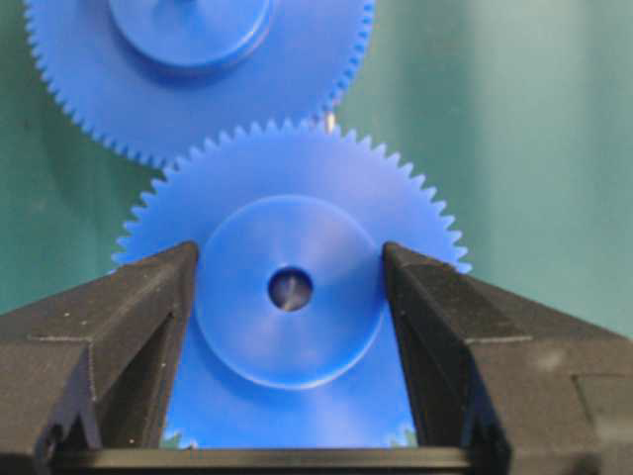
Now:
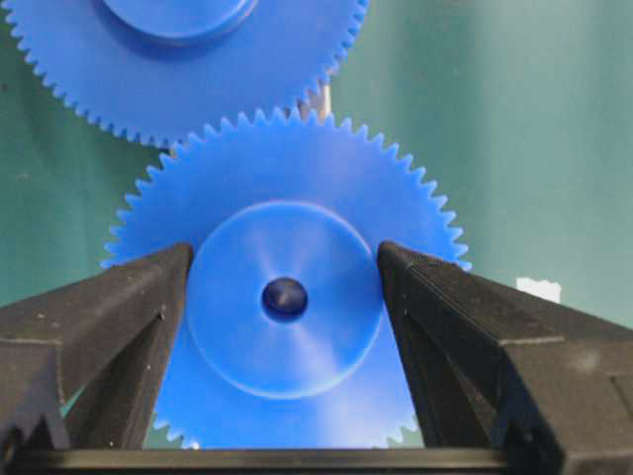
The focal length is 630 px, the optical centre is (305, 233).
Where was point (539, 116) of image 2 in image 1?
[542, 100]
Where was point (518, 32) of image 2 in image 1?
[520, 19]
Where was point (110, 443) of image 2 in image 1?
on the gripper
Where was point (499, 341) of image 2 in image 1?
on the gripper
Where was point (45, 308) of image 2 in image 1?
on the gripper
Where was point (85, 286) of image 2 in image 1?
on the gripper
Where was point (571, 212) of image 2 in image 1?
[574, 195]
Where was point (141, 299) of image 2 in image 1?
on the gripper
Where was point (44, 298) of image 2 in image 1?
on the gripper
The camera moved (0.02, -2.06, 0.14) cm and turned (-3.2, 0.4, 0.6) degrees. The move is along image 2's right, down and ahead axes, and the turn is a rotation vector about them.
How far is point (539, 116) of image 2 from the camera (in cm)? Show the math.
In image 1: (542, 100)
Lens distortion: small
Without the rotation = (542, 100) rotated by (3.2, -0.4, -0.6) degrees = (539, 61)
Parallax in y = 61 - 116 = -55 px
Pixels from centre = 61 - 233 = -172 px
Depth = (focal length * move down - pixels from centre * move ahead) / parallax = (630 * (-2.06) - (-172) * 0.14) / (-55) = (-1297.8 - (-24.08)) / (-55) = -1273.72 / (-55) = 23.2 cm
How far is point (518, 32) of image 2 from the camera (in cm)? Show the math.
In image 1: (520, 19)
Lens distortion: small
Without the rotation = (520, 19) rotated by (3.2, -0.4, -0.6) degrees = (517, -23)
Parallax in y = -23 - 32 = -55 px
Pixels from centre = -23 - 233 = -256 px
Depth = (focal length * move down - pixels from centre * move ahead) / parallax = (630 * (-2.06) - (-256) * 0.14) / (-55) = (-1297.8 - (-35.84)) / (-55) = -1261.96 / (-55) = 22.9 cm
